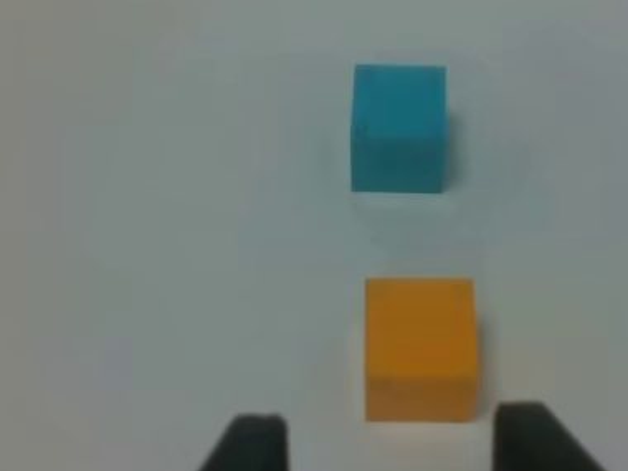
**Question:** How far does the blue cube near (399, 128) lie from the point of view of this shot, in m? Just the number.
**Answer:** 0.407

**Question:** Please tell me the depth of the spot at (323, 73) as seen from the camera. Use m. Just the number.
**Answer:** 0.485

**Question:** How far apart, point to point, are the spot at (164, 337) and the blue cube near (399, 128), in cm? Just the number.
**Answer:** 12.6

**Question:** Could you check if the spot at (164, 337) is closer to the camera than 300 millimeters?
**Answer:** No.

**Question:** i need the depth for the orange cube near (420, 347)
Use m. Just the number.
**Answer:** 0.351

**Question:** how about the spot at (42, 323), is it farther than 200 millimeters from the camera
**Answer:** Yes.

